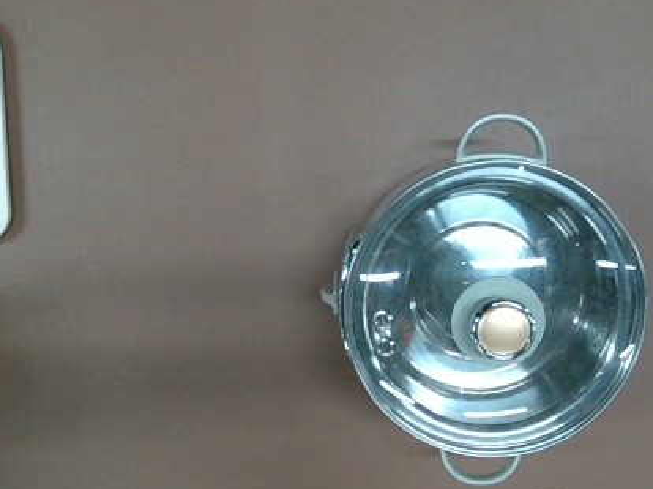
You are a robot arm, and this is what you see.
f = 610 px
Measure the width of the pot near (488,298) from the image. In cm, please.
23.9cm

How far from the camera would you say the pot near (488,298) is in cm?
44.4cm

